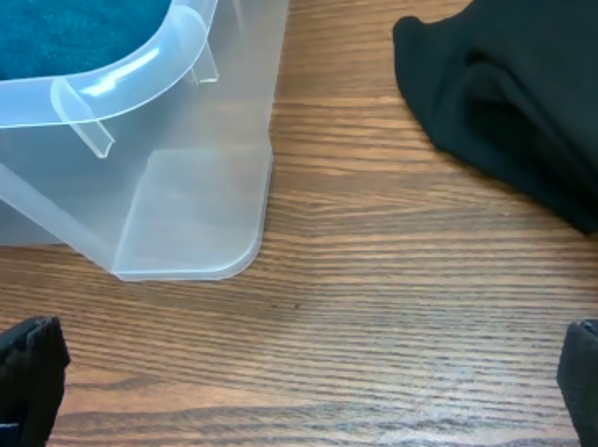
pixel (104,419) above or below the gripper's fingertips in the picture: below
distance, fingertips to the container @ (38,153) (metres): 0.116
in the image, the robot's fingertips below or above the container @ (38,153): below
